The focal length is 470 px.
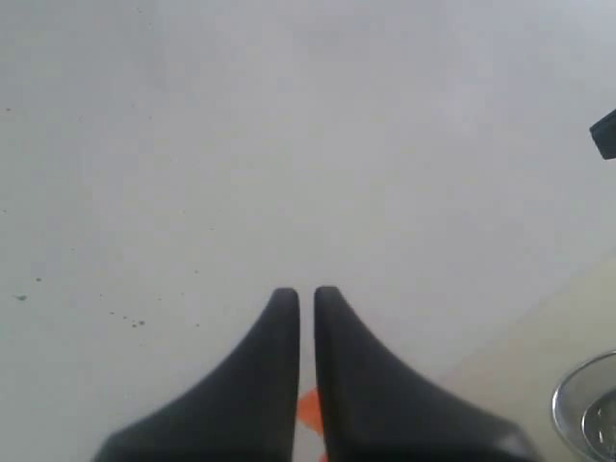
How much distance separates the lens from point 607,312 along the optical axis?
0.792 metres

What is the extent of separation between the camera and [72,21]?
0.562 meters

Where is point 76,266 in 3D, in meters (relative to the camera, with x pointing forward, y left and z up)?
(0.579, 0.278, -0.069)

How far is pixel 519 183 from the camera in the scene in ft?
2.682

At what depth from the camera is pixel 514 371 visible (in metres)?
0.751

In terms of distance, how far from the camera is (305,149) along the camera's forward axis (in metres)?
0.675

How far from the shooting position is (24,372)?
56.3 cm

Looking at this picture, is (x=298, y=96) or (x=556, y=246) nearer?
(x=298, y=96)

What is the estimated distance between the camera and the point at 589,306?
0.831 meters

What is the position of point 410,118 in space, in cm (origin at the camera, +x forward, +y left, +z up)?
(72.9, -16.1, 13.9)

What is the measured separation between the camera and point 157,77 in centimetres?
60.0

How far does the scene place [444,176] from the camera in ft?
2.504

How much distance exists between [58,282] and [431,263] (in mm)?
540

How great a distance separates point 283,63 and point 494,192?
416mm

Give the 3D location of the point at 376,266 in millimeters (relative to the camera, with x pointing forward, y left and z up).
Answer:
(737, -110, -88)

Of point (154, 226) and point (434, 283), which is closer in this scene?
point (154, 226)

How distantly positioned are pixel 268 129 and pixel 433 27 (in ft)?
1.028

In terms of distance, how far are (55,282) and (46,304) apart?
0.028 metres

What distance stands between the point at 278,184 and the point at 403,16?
320mm

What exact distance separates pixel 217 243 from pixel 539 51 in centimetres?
62.2

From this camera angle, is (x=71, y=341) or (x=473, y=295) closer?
(x=71, y=341)
